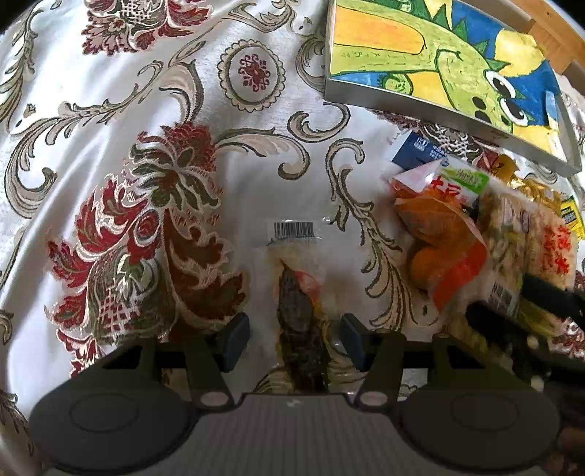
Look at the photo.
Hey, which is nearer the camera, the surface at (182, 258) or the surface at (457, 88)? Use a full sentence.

In the comparison between the surface at (182, 258) and the surface at (457, 88), the closer to the camera is the surface at (182, 258).

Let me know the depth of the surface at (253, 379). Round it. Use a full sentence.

Judging by eye, the surface at (253, 379) is 6 inches from the camera.

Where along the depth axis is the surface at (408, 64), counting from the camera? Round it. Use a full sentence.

Judging by eye, the surface at (408, 64) is 9 inches from the camera.

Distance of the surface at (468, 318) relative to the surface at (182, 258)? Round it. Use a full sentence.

The direct distance between the surface at (182, 258) and the surface at (468, 318) works out to 7 inches.

